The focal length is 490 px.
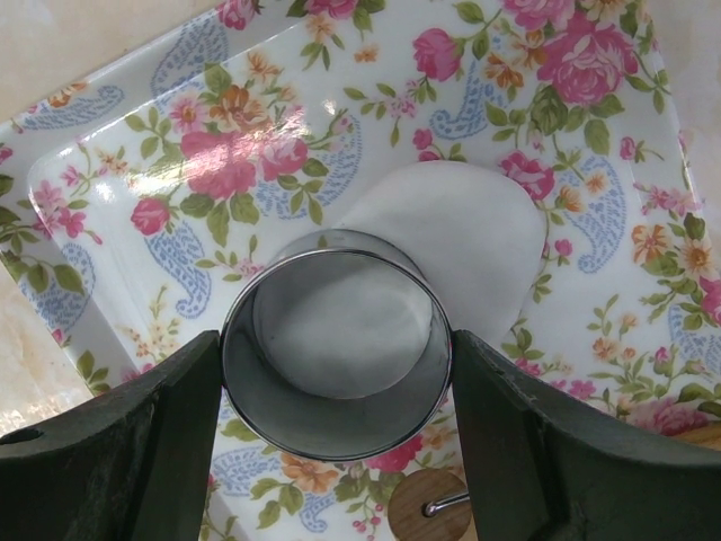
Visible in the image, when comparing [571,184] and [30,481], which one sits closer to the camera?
[30,481]

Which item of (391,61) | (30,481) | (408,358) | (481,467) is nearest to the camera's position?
(30,481)

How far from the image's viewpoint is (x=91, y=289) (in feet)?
0.574

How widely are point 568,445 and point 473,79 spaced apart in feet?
0.403

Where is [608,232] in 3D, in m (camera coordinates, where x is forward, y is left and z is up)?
(0.172, -0.088, 0.013)

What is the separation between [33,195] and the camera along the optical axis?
167 millimetres

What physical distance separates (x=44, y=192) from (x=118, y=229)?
28 millimetres

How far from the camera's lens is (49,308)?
0.164 metres

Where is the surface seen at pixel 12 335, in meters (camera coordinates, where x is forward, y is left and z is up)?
(0.182, 0.132, -0.025)

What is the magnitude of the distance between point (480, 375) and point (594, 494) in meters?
0.052

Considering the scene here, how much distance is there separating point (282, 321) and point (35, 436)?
0.107 m

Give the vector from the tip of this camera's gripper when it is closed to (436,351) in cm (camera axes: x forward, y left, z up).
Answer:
(1.9, -3.2, -0.6)

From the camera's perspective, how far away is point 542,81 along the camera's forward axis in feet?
0.517

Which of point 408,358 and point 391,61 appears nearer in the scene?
point 391,61

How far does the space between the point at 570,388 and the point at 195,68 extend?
0.578 feet

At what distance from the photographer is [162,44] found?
0.145 m

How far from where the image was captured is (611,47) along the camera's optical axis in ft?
0.504

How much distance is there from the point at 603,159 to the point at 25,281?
199 millimetres

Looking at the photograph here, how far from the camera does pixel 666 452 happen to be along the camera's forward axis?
0.205ft

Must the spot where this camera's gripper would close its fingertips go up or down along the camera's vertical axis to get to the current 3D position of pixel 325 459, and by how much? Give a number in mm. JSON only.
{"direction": "down", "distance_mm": 39}

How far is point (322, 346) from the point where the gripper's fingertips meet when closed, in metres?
0.031

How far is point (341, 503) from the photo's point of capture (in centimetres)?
20.2

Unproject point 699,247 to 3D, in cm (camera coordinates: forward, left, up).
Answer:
(16.3, -11.3, 0.8)

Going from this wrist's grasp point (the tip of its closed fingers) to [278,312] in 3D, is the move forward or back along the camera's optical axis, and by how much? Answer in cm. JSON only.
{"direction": "forward", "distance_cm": 2.5}

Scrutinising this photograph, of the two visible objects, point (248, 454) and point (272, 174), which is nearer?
point (272, 174)

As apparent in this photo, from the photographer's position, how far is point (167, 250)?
170mm

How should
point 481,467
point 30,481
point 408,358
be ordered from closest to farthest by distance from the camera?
point 30,481
point 481,467
point 408,358
